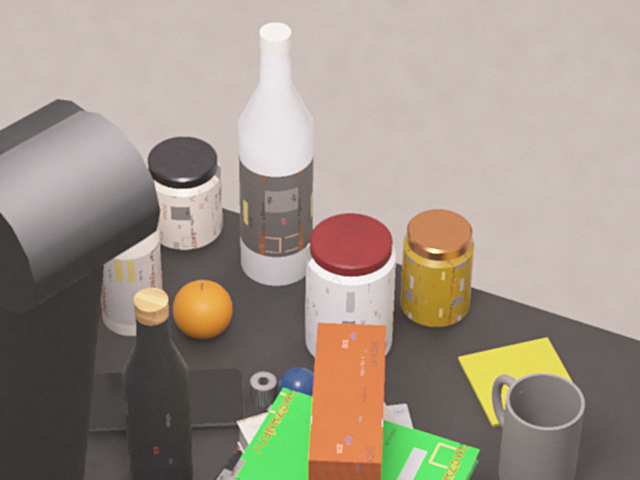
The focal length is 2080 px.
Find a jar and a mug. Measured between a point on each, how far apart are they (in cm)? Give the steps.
Jar: at (349, 275), depth ≈ 200.7 cm
Mug: at (539, 410), depth ≈ 198.4 cm
Gap across the image ≈ 22.1 cm
Depth gap = 200.7 - 198.4 = 2.3 cm
Straight-line distance = √(gap across the image² + depth gap²) = √(22.1² + 2.3²) = 22.2 cm
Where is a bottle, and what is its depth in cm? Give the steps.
Pixel: (275, 169)
Edges: (239, 154), (313, 154)
Apparent size = 313 - 239 = 74 px
Physical size ≈ 7.4 cm
Distance from the camera = focal length × physical size / apparent size = 2080 × 7.4 / 74 = 208.0 cm
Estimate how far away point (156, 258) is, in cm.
208.3
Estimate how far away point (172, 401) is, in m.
1.887
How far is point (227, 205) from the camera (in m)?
3.377
